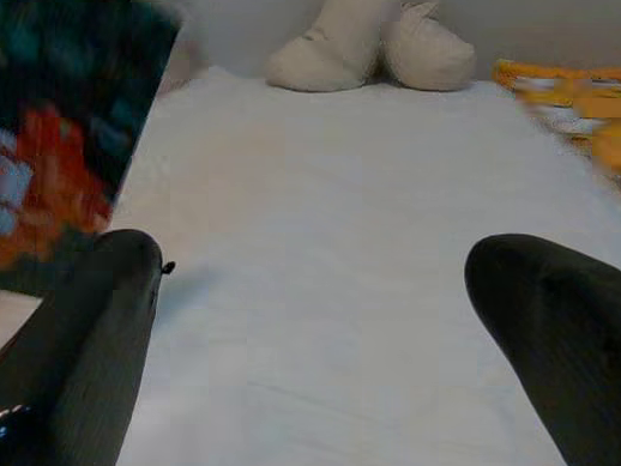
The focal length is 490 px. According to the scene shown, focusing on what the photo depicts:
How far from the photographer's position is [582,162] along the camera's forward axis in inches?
26.75

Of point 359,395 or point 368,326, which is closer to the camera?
point 359,395

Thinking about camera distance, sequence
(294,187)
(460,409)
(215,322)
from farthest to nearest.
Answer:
(294,187)
(215,322)
(460,409)

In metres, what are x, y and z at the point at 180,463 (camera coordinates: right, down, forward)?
(-0.074, 0.129, 0.275)

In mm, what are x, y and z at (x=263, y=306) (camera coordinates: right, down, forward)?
(-39, 59, 395)

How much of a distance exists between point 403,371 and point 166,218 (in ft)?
0.996

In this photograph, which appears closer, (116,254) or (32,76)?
(116,254)

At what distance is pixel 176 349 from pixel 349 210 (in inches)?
10.46

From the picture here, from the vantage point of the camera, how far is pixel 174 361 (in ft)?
1.110

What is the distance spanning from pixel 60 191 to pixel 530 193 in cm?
51.8

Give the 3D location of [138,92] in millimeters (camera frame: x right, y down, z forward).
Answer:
(-102, -83, 279)

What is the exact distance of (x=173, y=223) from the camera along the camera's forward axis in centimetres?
51.0

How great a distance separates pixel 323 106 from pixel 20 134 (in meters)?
0.694

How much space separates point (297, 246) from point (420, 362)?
176mm

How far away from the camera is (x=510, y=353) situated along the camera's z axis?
0.305 ft

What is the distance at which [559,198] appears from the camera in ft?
1.902

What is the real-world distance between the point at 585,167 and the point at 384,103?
1.242ft

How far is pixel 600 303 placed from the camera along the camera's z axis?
0.231 ft

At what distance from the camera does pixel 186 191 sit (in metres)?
0.580

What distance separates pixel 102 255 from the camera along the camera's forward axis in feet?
0.274

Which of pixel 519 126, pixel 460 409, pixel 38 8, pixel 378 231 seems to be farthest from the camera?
pixel 519 126

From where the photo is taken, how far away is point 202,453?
0.922ft

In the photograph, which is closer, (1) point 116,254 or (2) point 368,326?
(1) point 116,254
